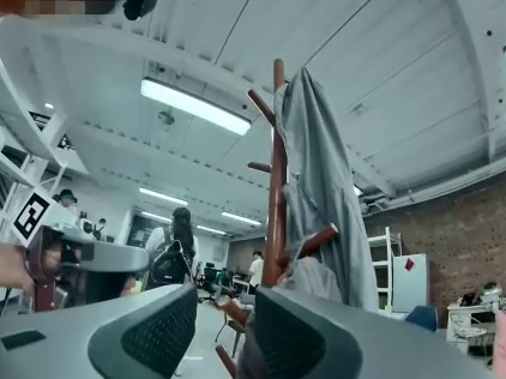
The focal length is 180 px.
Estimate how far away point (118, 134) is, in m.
2.788
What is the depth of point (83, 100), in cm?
208.4
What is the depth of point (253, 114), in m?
2.050
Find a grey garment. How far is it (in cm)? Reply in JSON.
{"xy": [320, 197], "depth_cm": 24.8}
